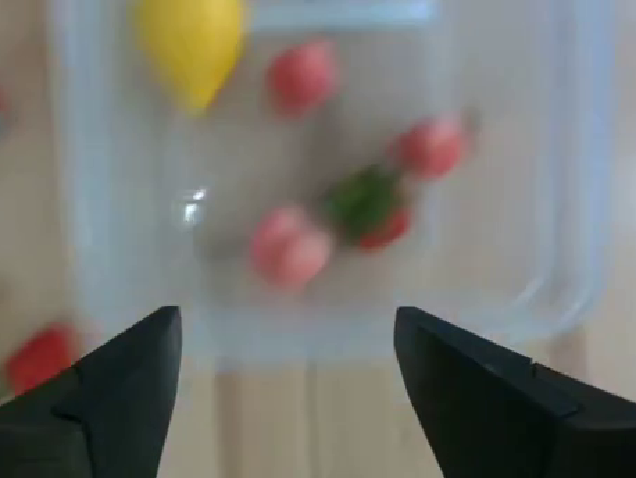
Scanning the gripper right-to-left across the camera view, does it line up with the red strawberry near (378, 241) after or before crossing where it is now?

Before.

Suppose the image is a map with north at the top. Is the pink berry near (302, 77) north of the red strawberry near (378, 241)?

Yes.

Suppose a hand presses on the camera-view right side of the red strawberry near (378, 241) and shoves it sideways; will the red strawberry near (378, 241) go toward the gripper or away from the gripper?

Toward the gripper.

